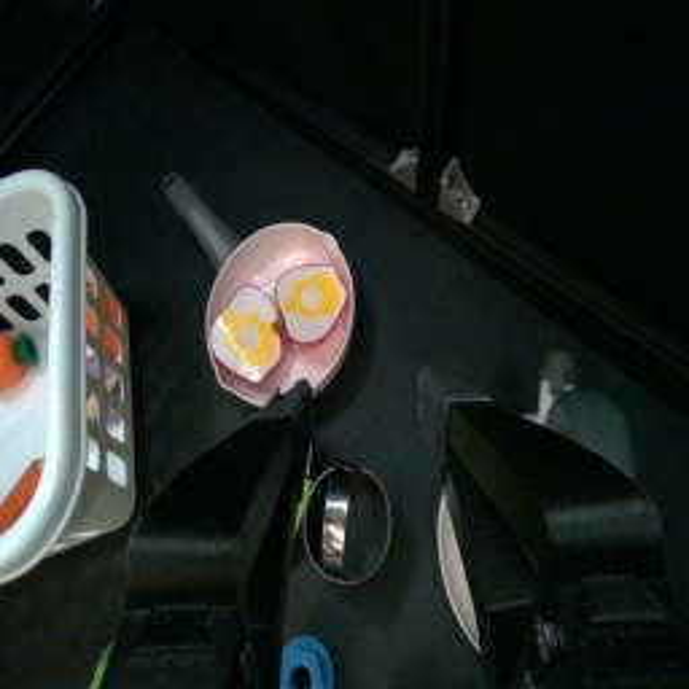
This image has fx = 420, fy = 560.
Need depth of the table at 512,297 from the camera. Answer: 31.0cm
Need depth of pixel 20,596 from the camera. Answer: 29.3cm
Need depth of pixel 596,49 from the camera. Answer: 20.9cm
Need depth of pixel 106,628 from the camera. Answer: 27.6cm
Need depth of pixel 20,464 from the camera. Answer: 32.0cm
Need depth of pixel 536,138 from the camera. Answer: 25.8cm
